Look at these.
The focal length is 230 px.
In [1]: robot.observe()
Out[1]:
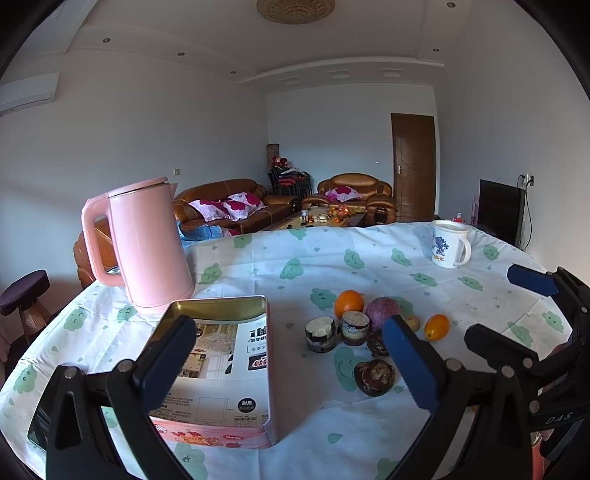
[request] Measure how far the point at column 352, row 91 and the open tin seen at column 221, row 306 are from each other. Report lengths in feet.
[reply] 15.6 ft
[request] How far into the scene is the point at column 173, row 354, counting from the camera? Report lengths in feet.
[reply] 0.3 ft
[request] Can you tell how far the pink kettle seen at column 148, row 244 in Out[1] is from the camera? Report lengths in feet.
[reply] 1.0 ft
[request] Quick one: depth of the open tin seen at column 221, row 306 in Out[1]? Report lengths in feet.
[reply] 1.0 ft
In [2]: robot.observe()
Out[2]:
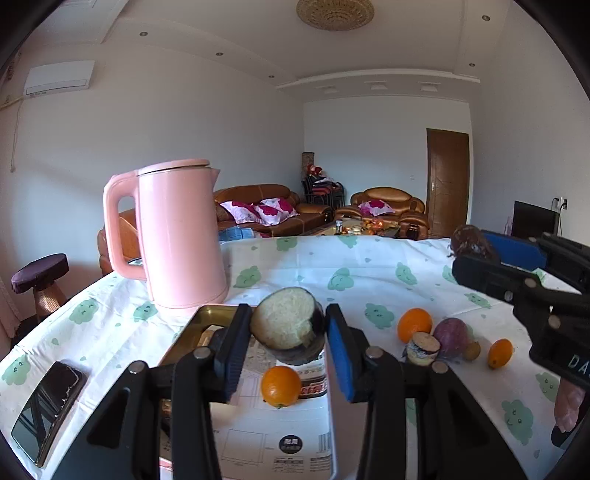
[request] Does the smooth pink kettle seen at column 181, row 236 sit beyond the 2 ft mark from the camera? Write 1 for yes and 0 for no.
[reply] 0
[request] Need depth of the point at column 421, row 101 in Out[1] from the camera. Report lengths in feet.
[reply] 10.0 ft
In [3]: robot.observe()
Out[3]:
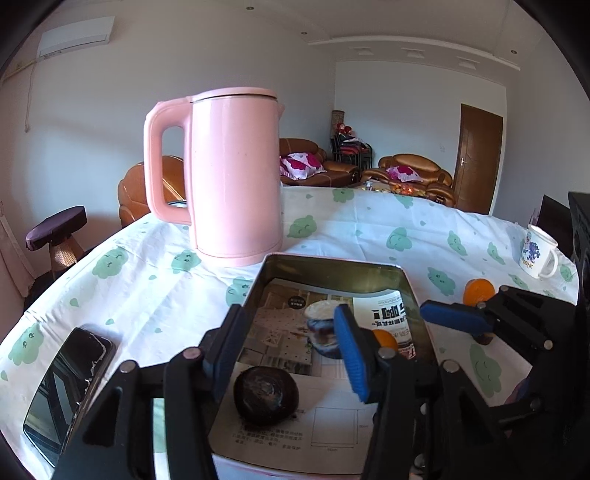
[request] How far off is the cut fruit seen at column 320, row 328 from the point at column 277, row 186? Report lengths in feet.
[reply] 0.7 ft
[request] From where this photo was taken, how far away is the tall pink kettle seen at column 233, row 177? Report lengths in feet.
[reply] 0.8 ft
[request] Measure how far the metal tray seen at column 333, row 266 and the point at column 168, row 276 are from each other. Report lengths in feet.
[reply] 0.7 ft
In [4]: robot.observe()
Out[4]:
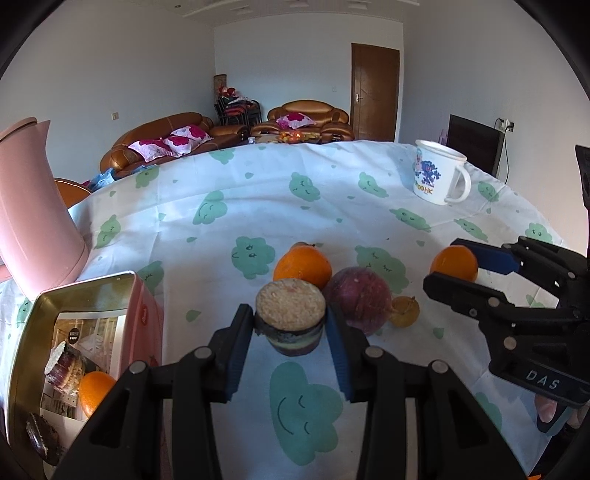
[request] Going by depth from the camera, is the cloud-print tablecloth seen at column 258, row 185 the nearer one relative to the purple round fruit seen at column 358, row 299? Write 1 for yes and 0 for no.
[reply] 0
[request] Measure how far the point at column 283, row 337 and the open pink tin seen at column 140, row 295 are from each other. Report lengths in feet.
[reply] 0.4 ft
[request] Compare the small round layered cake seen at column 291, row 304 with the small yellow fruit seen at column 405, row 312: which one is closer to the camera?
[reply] The small round layered cake
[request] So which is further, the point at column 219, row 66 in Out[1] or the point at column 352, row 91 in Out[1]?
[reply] The point at column 352, row 91 in Out[1]
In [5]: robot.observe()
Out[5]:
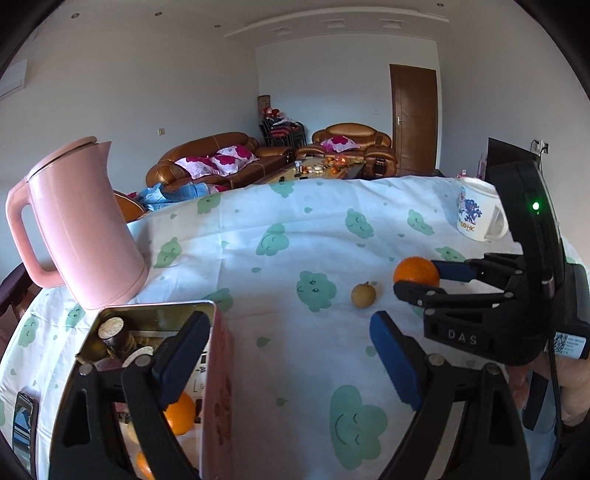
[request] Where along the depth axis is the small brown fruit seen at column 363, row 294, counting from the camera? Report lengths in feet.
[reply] 0.7 ft
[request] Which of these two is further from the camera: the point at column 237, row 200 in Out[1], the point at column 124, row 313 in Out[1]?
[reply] The point at column 237, row 200 in Out[1]
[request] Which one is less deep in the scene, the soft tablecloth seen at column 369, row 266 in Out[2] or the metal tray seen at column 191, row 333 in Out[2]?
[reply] The metal tray
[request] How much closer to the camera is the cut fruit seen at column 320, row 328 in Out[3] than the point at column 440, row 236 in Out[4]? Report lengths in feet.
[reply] 0.3 ft
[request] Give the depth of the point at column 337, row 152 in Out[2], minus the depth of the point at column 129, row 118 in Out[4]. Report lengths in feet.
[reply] 7.6 ft
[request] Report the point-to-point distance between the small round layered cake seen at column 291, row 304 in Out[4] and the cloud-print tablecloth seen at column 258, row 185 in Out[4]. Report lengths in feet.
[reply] 0.9 ft
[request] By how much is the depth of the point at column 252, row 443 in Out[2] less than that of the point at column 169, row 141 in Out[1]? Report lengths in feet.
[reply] 7.4 ft
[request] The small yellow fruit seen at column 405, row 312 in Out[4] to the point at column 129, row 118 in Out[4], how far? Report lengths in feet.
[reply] 10.5 ft
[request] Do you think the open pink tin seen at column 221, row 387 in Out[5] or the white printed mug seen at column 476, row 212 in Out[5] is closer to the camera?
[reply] The open pink tin
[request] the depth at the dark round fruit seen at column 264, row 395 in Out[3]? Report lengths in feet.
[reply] 0.4 ft
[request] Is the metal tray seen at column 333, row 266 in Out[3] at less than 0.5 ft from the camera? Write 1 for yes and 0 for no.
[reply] 0
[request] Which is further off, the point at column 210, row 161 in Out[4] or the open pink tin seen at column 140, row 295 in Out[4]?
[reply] The point at column 210, row 161 in Out[4]
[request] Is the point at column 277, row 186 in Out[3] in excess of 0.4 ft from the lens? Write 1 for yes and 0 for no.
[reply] 1
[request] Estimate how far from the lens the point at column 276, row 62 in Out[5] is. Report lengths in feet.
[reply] 10.7 ft
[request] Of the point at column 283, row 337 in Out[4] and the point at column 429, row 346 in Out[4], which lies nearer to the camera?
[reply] The point at column 283, row 337 in Out[4]
